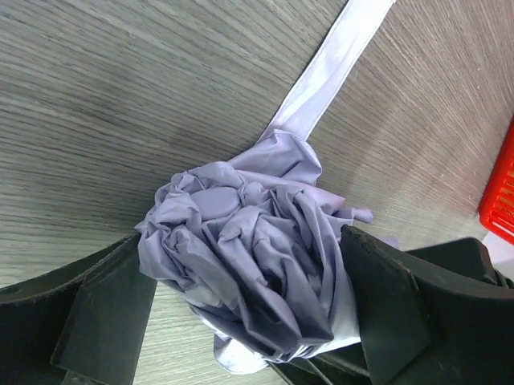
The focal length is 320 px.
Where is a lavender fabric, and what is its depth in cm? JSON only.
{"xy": [242, 232], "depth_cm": 11.4}
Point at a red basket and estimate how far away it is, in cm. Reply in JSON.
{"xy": [496, 204], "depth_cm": 44.3}
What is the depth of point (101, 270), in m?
0.09
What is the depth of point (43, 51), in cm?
9.7
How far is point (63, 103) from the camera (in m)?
0.11
